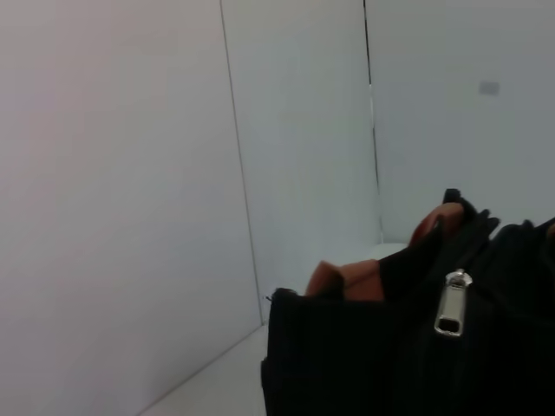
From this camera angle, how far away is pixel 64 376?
433 mm

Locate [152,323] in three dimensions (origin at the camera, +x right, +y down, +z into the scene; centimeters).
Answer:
(-11.5, 10.9, 50.9)

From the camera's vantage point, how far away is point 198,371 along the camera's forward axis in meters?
0.57

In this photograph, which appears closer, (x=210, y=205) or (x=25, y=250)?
(x=25, y=250)

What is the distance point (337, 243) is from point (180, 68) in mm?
407

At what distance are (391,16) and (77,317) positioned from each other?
2.292 ft

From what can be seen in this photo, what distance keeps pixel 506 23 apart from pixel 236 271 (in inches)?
22.14

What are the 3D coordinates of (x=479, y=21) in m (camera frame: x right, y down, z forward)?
(0.319, -0.291, 0.819)

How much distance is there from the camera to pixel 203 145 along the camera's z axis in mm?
561

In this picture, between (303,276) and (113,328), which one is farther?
(303,276)

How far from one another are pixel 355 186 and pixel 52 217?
22.10 inches

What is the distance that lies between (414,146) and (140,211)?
56.6cm

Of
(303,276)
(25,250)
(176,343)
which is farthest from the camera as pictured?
(303,276)

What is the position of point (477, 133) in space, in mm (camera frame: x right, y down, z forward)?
(331, -123, 857)

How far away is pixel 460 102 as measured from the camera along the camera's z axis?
33.81 inches

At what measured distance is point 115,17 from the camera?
0.47 m

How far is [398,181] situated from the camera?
3.068 ft

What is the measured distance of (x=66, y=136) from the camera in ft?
1.40

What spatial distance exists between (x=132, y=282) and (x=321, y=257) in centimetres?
36.1

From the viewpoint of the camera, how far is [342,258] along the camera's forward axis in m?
0.84

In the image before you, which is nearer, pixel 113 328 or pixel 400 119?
pixel 113 328

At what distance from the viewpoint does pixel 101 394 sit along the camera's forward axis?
464 mm

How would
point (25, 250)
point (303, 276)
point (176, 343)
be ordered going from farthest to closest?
point (303, 276) → point (176, 343) → point (25, 250)
